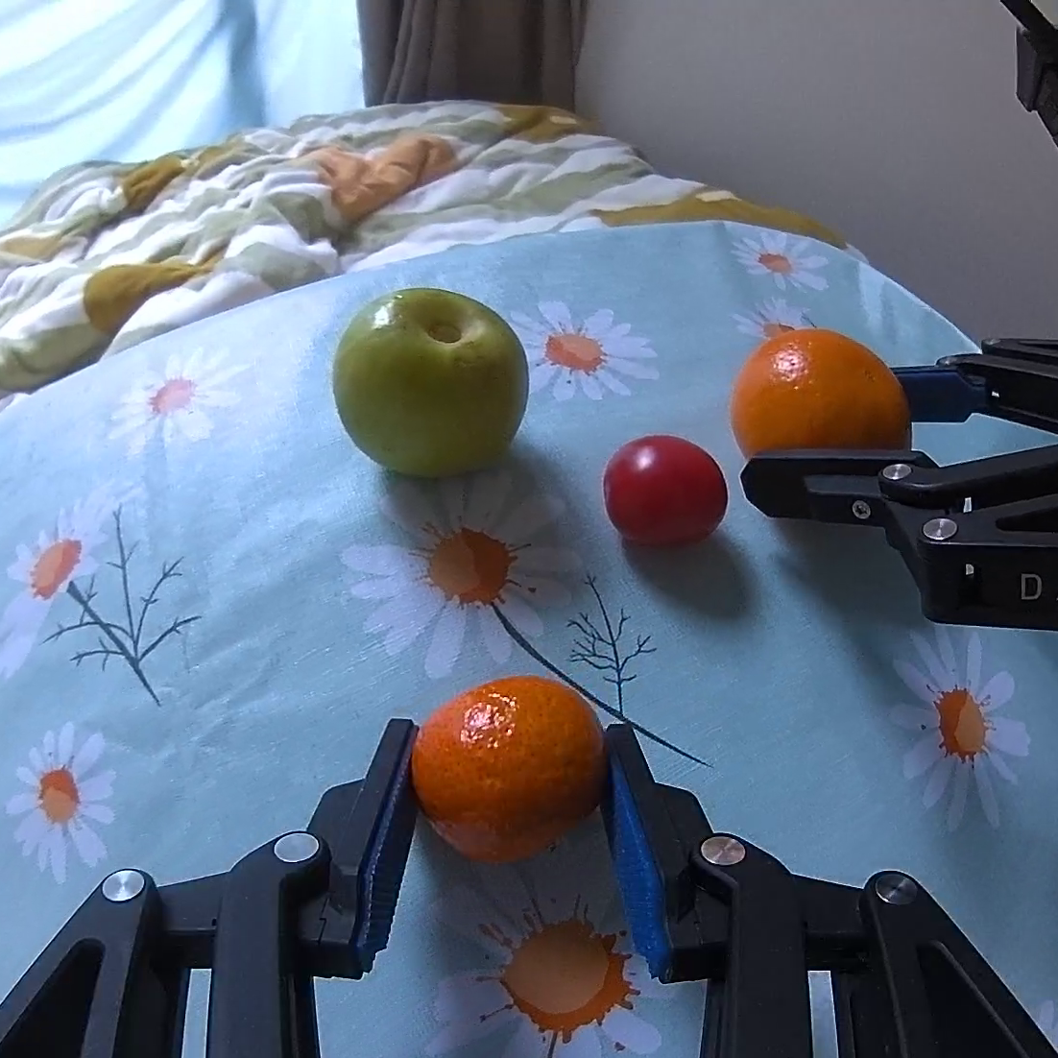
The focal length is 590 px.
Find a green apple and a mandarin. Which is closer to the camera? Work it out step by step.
Green apple: pixel (427, 366), depth ≈ 13.0 cm
Mandarin: pixel (507, 764), depth ≈ 9.6 cm
Comparison: 9.6 < 13.0
Answer: mandarin
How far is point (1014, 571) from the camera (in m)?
0.078
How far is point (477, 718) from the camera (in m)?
0.101
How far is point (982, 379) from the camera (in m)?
0.133
